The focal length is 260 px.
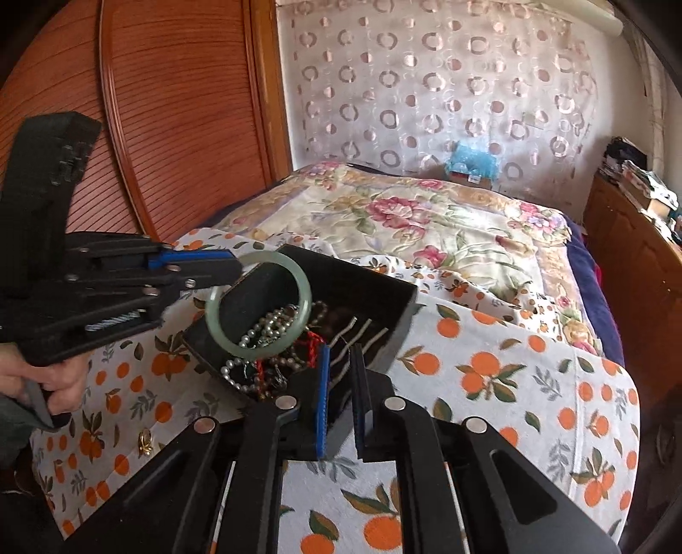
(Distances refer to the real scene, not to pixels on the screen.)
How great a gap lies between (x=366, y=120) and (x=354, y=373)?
2034 mm

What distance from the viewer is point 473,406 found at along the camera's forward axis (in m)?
0.16

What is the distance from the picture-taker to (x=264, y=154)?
3.797 ft

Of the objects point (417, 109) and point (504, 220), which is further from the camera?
point (417, 109)

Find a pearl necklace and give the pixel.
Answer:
(260, 328)

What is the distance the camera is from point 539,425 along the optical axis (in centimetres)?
13.8

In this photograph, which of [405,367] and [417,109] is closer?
[405,367]

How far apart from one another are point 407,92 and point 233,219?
4.866ft

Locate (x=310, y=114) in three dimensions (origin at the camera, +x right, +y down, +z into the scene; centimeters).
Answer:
(-23.5, -139.7, 178.6)

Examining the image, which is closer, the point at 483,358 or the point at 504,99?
the point at 483,358

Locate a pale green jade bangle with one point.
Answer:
(222, 324)

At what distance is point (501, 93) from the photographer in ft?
3.66

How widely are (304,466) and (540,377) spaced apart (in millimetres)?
201

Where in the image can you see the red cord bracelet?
(313, 341)

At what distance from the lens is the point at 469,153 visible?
1497mm

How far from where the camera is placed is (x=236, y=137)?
964 mm

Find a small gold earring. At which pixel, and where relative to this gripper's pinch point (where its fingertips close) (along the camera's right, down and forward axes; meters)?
(145, 441), offset (-0.167, 0.095, 0.019)

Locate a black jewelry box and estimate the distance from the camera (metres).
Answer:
(384, 294), 0.192 metres

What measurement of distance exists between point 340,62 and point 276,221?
151.5 cm

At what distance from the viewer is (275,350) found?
161mm

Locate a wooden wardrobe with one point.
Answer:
[171,119]

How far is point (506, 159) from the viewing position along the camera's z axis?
4.570 ft

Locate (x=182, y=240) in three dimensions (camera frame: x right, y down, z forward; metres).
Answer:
(-0.263, -0.080, 0.379)
